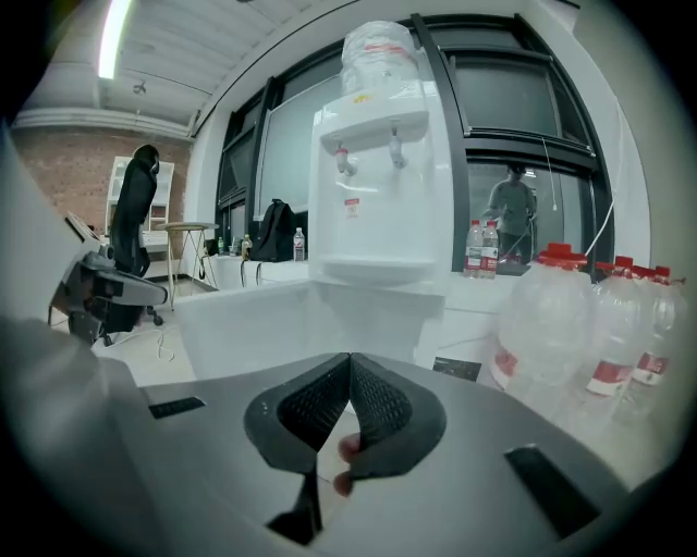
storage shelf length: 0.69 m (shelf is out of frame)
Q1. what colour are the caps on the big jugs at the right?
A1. Red

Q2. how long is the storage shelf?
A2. The storage shelf is 0.69 m long.

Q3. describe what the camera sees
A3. A gripper points at a white water dispenser by dark-framed windows, with plastic water bottles and jugs to the right and a room with a brick wall to the left.

Q4. Ranking the dispenser located at [382, 185] and the spot at pixel [298, 160] by distance from the camera, which comes out farther?
A4. the spot at pixel [298, 160]

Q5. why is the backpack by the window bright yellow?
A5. It's not yellow, it's black.

